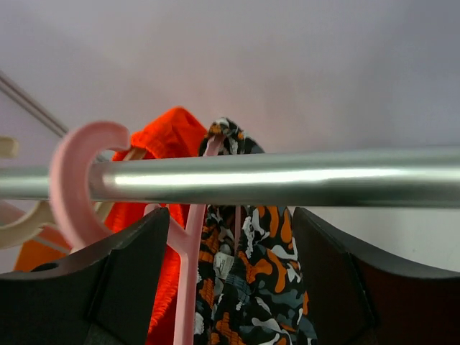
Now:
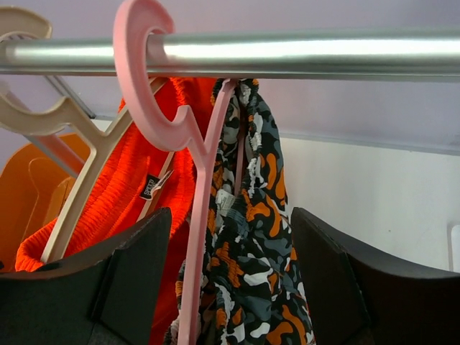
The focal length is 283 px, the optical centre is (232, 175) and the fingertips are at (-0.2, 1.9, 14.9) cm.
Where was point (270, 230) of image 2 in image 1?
[275, 286]
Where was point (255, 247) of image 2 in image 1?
[260, 309]
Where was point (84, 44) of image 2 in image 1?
[31, 174]
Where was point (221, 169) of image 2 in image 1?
[216, 231]
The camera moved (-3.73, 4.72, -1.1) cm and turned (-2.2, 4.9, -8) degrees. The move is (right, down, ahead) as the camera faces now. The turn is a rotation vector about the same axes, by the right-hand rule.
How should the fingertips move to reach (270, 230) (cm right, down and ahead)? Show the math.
Same point in image 1: (275, 286)
Lens distortion: small
With the camera's turn undone = (275, 286) rotated by (2.2, -4.9, 8) degrees = (235, 276)
Shift in y = 276 − 230 = 46 px
Pixels from centre = 276 − 175 = 101 px
Depth = (focal length × move down − pixels from centre × move ahead) / shift = (283 × 4.72 − 101 × (-1.1)) / 46 = (1335.76 − (-111.1)) / 46 = 1446.86 / 46 = 31.5 cm
Right of the camera = (x − centre x) × depth / focal length = (270 − 232) × 31.5 / 283 = 4.2 cm
Down from the camera = (y − centre y) × depth / focal length = (230 − 175) × 31.5 / 283 = 6.1 cm
Offset = (right, down, depth) − fingertips = (4.2, 6.1, 31.5) − (-0.2, 1.9, 14.9) = (4.4, 4.2, 16.6) cm
Between the fingers? no
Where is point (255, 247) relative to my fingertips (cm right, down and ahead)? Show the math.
Same point in image 1: (260, 309)
Lens distortion: small
With the camera's turn undone = (260, 309) rotated by (2.2, -4.9, 8) degrees = (218, 297)
Shift in y = 297 − 247 = 50 px
Pixels from centre = 297 − 175 = 122 px
Depth = (focal length × move down − pixels from centre × move ahead) / shift = (283 × 4.72 − 122 × (-1.1)) / 50 = (1335.76 − (-134.2)) / 50 = 1469.96 / 50 = 29.4 cm
Right of the camera = (x − centre x) × depth / focal length = (255 − 232) × 29.4 / 283 = 2.4 cm
Down from the camera = (y − centre y) × depth / focal length = (247 − 175) × 29.4 / 283 = 7.5 cm
Offset = (right, down, depth) − fingertips = (2.4, 7.5, 29.4) − (-0.2, 1.9, 14.9) = (2.6, 5.6, 14.5) cm
Between the fingers? no
